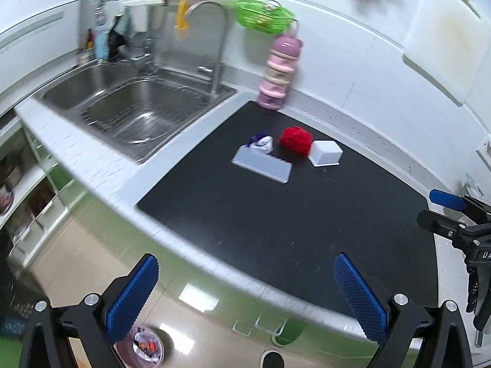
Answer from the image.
[request] Measure the width of the white box at [325, 153] from the image. Measure in centimetres.
[reply] Best guess: 5.8 centimetres.
